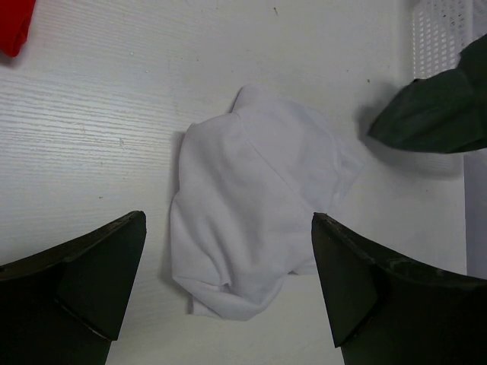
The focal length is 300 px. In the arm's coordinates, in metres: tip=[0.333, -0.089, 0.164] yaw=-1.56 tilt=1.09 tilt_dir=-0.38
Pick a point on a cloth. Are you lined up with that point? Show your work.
Cloth: pixel (264, 165)
Spot straight below the gripper: (135, 213)
Offset right in the image ~ 0.094 m
Offset up in the image ~ 0.045 m
Image right, in the arm's axes = (cos(yaw), sin(yaw)) = (cos(-1.56), sin(-1.56)) = (0.011, -1.000)
Image up, in the arm's axes = (-sin(yaw), cos(yaw)) = (1.000, 0.011)
Move = offset right * image right + offset up * image up = 0.094 * (0.011, -1.000) + 0.045 * (1.000, 0.011) = (0.046, -0.094) m
Target = tip + move = (0.333, -0.089) + (0.046, -0.094) = (0.379, -0.183) m
Distance to move = sqrt(0.046**2 + (-0.094)**2) = 0.105 m
Lined up (within 0.02 m)? 0.105 >= 0.02, so no
